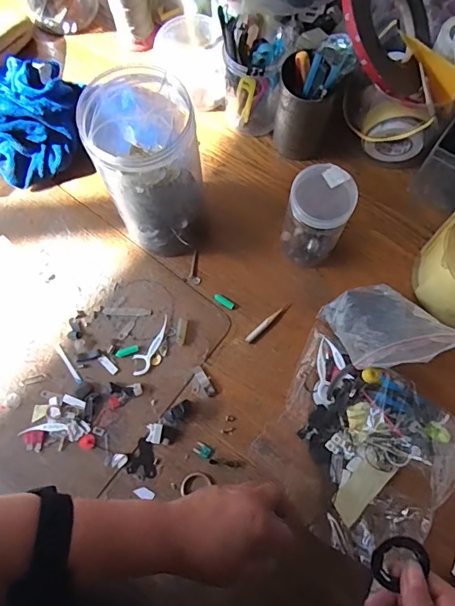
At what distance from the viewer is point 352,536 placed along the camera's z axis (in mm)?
435

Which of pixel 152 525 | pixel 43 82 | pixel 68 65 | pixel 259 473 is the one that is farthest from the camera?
pixel 68 65

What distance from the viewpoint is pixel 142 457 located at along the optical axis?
1.597ft

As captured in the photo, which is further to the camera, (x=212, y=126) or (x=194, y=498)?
(x=212, y=126)

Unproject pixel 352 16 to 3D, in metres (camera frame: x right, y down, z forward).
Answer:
(0.114, -0.261, 0.414)

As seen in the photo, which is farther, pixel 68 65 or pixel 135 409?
pixel 68 65

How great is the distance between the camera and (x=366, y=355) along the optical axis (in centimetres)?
40.8

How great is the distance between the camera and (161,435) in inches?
19.13

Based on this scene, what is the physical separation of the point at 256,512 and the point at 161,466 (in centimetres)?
14.7

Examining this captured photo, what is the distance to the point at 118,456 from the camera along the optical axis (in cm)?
47.9

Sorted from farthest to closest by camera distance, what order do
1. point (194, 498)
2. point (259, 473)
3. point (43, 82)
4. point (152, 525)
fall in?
point (43, 82) → point (259, 473) → point (194, 498) → point (152, 525)

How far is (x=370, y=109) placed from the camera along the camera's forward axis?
52.7 centimetres

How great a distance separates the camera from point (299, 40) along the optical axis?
21.48 inches

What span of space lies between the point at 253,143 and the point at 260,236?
0.134 meters

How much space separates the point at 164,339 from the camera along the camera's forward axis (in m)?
0.522

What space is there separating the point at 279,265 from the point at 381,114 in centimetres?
20.7

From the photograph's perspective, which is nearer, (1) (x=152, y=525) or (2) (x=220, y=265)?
(1) (x=152, y=525)

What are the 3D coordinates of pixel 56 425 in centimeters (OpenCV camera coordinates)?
(-18.1, 13.0, 49.1)

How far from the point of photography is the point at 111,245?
55.9 cm

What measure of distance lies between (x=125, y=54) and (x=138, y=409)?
49.7 centimetres

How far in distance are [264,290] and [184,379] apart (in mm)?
139

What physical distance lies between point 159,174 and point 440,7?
363mm

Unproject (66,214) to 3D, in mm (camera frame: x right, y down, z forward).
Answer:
(-199, -110, 572)
